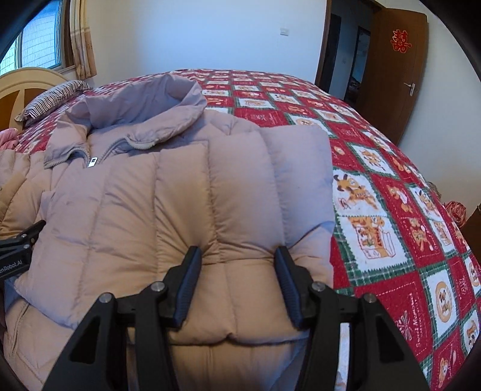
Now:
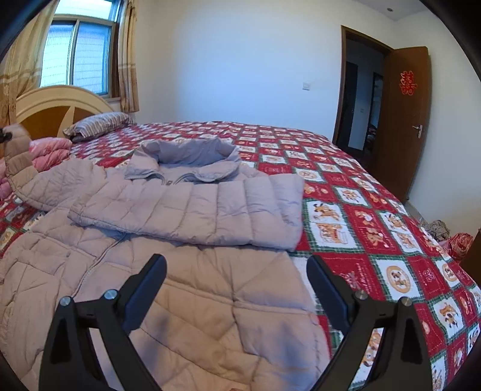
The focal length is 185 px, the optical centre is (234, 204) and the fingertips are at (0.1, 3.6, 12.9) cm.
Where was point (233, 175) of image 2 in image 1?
[195, 128]
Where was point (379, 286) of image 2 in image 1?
[429, 323]
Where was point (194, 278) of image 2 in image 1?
out of view
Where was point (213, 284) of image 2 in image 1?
out of view
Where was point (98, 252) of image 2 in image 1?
out of view
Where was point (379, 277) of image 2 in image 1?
[430, 308]
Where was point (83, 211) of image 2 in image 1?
out of view
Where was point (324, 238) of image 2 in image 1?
[366, 252]
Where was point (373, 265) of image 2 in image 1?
[425, 289]
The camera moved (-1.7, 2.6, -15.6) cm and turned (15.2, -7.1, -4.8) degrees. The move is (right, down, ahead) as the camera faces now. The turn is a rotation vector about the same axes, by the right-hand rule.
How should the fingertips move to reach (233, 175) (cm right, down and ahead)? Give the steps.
In image 1: (195, 128)
Lens distortion: too large to triangulate
Depth ~ 37.2 cm
Right of the camera = (x - centre x) * depth / focal length = (233 - 234) * 37.2 / 185 = -0.2 cm
Down from the camera = (y - centre y) * depth / focal length = (175 - 204) * 37.2 / 185 = -5.8 cm
Offset = (right, down, depth) - fingertips = (-0.2, -5.8, 37.2) - (0.1, 3.6, 12.9) = (-0.3, -9.4, 24.3) cm
Would the fingertips close on that exact spot? no
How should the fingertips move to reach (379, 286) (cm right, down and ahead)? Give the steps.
In image 1: (429, 323)
Lens distortion: too large to triangulate
Depth ~ 16.2 cm
Right of the camera ~ 18.4 cm
Down from the camera ~ 10.3 cm
Offset = (right, down, depth) - fingertips = (18.4, 10.3, 16.2) - (0.1, 3.6, 12.9) = (18.3, 6.7, 3.3) cm
Would the fingertips close on that exact spot? no
